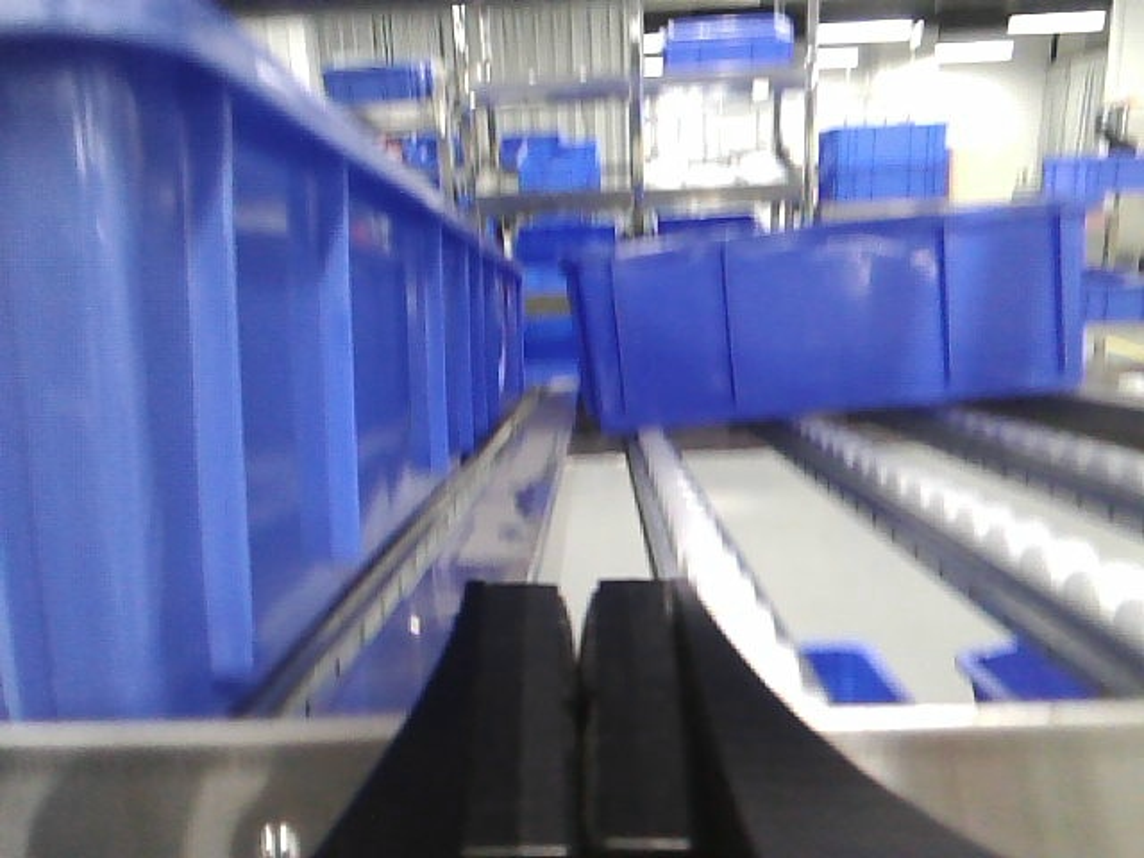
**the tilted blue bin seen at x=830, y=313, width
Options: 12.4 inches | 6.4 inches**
6.4 inches

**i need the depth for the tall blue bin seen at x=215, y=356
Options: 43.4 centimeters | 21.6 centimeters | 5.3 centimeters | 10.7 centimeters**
21.6 centimeters

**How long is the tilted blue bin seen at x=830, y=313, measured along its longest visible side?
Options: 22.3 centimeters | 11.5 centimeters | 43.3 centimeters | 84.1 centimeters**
43.3 centimeters

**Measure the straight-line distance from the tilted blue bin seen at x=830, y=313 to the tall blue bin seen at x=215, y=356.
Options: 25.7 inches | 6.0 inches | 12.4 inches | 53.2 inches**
25.7 inches

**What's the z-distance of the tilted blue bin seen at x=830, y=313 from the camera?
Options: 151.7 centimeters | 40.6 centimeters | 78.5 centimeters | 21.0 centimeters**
78.5 centimeters

